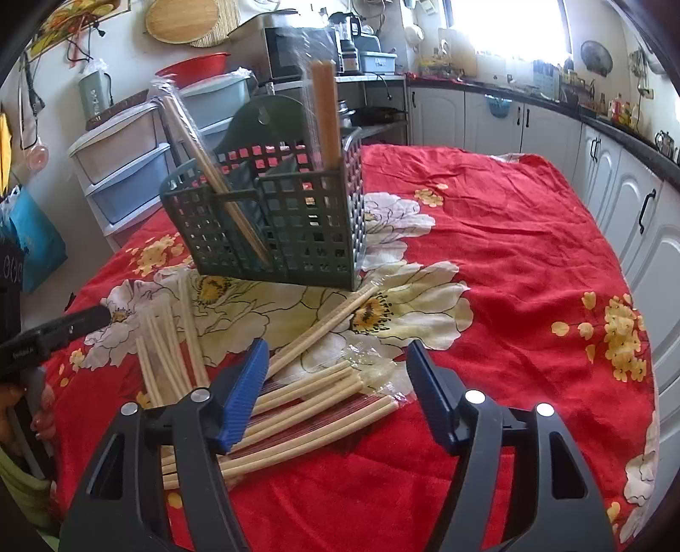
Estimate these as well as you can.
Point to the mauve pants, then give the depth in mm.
not in frame
